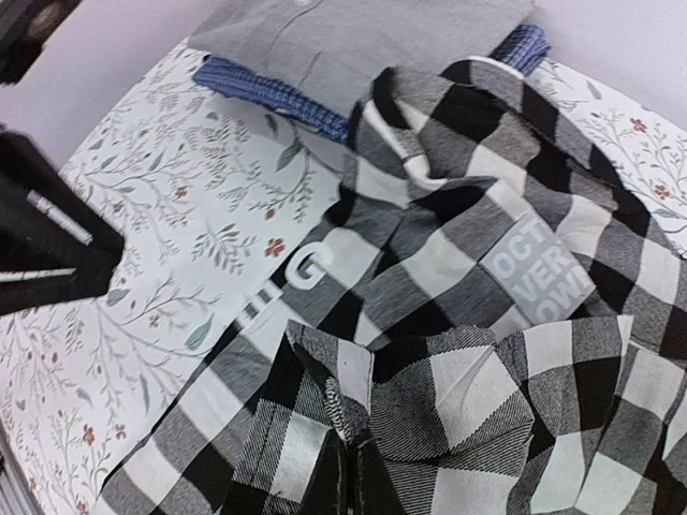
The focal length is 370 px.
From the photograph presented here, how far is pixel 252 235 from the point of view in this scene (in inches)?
11.44

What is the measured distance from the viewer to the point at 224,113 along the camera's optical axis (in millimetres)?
363

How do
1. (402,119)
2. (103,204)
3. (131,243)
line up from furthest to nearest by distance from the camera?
(103,204), (131,243), (402,119)

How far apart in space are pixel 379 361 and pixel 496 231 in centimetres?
11.6

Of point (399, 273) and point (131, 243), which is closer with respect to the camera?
point (399, 273)

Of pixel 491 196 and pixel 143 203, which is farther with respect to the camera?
pixel 143 203

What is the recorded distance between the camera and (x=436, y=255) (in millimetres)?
226

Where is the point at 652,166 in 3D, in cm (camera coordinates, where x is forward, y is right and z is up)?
(23.8, 27.2, 7.9)

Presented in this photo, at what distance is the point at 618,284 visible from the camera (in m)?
0.203

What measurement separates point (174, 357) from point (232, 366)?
66 mm

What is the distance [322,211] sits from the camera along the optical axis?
285 millimetres

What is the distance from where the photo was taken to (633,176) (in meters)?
0.239

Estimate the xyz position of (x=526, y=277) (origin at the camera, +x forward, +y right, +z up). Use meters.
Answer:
(0.206, 0.111, -0.013)

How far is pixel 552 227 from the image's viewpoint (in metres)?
0.216

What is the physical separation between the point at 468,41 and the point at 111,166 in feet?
1.343

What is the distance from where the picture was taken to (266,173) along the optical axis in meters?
0.313

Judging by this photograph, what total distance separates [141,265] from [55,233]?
0.738 ft

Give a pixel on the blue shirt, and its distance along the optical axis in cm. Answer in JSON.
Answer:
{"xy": [258, 92], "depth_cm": 27.1}
